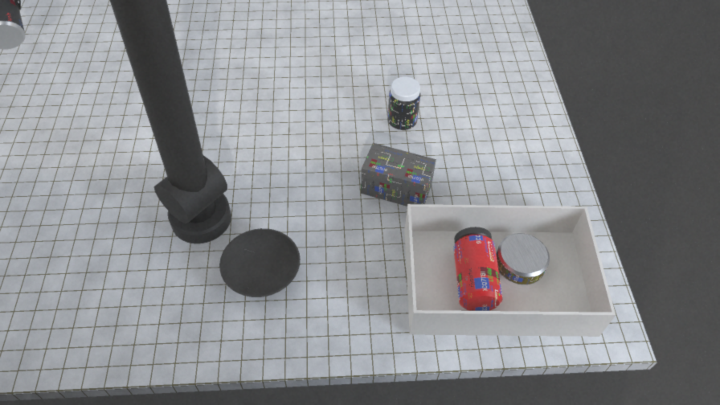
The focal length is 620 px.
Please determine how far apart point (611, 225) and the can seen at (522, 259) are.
About 124.1 centimetres
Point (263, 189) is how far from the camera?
About 114.0 centimetres
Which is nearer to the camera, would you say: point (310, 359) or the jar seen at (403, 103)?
Point (310, 359)
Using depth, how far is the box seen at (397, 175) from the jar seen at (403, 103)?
About 17.5 centimetres
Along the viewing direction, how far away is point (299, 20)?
About 143.9 centimetres
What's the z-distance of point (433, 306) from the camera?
About 99.9 centimetres
